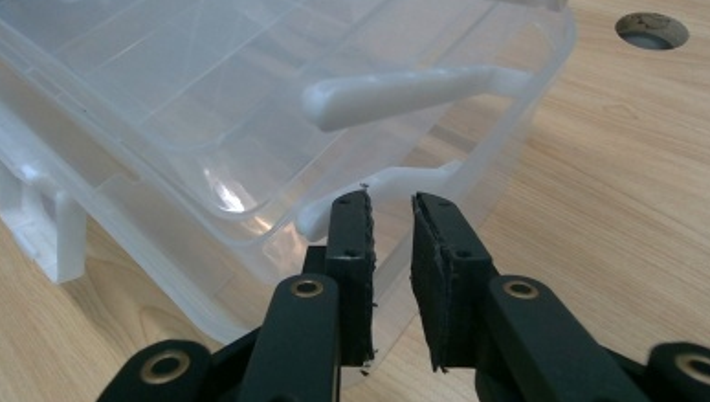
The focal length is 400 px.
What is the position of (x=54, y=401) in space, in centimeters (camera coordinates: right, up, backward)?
(-14.8, -9.8, -19.6)

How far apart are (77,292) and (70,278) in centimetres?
6.1

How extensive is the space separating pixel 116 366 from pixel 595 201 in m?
0.275

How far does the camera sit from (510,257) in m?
0.215

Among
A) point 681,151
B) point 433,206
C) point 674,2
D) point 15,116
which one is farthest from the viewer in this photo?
point 674,2

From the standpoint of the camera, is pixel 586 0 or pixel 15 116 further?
pixel 586 0

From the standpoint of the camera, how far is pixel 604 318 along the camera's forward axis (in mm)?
192

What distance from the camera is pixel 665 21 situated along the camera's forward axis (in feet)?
1.026

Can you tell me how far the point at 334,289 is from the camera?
0.071 metres

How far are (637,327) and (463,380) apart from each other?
0.088 meters

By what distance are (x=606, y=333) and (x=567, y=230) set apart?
5.7cm

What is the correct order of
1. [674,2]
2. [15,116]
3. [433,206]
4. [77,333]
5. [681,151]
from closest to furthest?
1. [433,206]
2. [15,116]
3. [77,333]
4. [681,151]
5. [674,2]

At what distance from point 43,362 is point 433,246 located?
0.230m

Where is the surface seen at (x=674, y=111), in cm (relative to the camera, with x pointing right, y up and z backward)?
(21.1, 6.0, -26.1)

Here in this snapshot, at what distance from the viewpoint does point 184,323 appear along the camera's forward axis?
0.211m

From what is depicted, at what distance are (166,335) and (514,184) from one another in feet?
0.702

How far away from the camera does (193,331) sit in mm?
208

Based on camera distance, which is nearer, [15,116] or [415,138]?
[15,116]

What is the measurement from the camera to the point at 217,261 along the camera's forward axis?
0.225 metres

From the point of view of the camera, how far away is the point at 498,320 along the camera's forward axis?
0.214 ft

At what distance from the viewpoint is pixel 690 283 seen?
0.646 ft

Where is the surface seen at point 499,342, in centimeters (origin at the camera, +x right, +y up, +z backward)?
(2.3, -2.3, -6.4)

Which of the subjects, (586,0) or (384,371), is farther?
(586,0)
